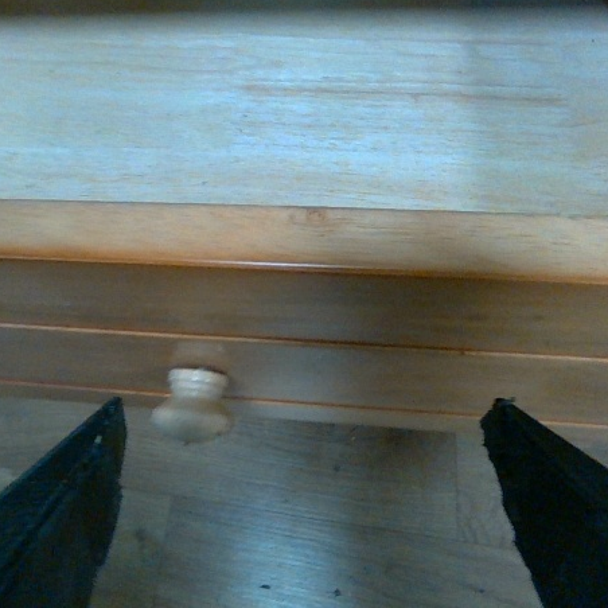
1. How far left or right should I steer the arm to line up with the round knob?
Roughly 2.5 centimeters to the left.
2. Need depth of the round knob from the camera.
Somewhere near 15.1 centimeters.
